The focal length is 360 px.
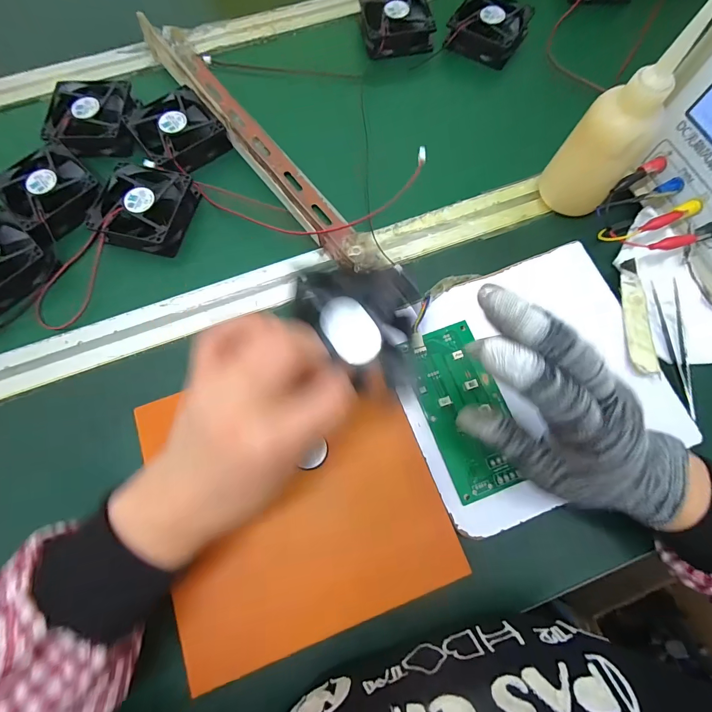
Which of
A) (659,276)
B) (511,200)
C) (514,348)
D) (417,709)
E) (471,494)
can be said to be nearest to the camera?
(514,348)

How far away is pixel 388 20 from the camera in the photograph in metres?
0.419

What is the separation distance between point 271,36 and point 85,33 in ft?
1.988

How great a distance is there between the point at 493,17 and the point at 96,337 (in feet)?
1.814

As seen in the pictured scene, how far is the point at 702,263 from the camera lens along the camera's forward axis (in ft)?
1.063

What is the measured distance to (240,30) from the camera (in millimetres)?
444

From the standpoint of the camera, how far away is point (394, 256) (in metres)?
0.352

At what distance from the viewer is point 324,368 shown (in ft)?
0.632

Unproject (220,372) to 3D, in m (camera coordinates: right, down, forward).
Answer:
(-0.070, 0.008, 0.187)

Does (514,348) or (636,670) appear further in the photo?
(636,670)

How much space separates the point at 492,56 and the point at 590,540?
516mm

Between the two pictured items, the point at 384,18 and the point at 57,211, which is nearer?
the point at 57,211

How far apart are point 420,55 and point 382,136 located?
3.88 inches

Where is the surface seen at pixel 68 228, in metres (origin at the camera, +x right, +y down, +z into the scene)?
(-0.284, -0.126, 0.359)

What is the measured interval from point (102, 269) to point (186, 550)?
28.4cm

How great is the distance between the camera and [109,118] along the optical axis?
0.392m

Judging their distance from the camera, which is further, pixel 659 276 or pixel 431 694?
pixel 659 276

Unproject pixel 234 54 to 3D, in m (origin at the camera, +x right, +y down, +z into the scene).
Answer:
(-0.147, -0.367, 0.443)

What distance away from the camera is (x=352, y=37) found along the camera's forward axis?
45.4cm

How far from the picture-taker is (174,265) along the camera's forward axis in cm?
36.6

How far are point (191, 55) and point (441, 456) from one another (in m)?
0.525

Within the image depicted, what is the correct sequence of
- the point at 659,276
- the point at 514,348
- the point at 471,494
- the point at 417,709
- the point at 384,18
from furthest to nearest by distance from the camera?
1. the point at 384,18
2. the point at 659,276
3. the point at 471,494
4. the point at 417,709
5. the point at 514,348

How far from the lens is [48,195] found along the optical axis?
0.354 m
